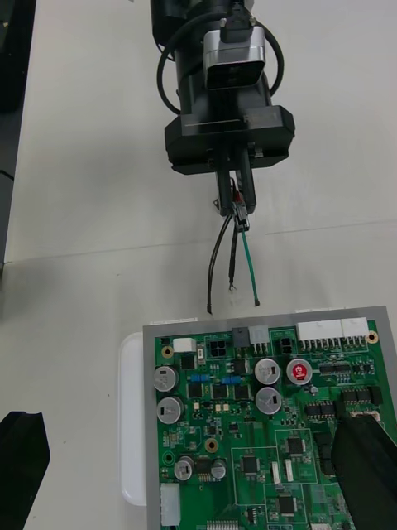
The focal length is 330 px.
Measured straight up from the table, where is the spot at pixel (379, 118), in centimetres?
It's 0.0 cm up.

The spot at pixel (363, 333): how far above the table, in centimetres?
It's 15.4 cm up.

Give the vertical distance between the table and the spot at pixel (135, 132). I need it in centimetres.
It's 0.0 cm up.

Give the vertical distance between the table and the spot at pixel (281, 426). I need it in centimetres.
Its height is 14.3 cm.

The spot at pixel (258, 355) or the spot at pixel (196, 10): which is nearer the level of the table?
The spot at pixel (258, 355) is lower.

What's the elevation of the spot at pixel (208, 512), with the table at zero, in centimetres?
Its height is 14.3 cm.

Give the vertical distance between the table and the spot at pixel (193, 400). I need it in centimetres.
Its height is 14.4 cm.

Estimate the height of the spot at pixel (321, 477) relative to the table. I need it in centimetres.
Its height is 14.3 cm.

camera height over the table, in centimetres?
The camera is at 40.7 cm.

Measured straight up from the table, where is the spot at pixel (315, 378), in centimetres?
Its height is 14.3 cm.

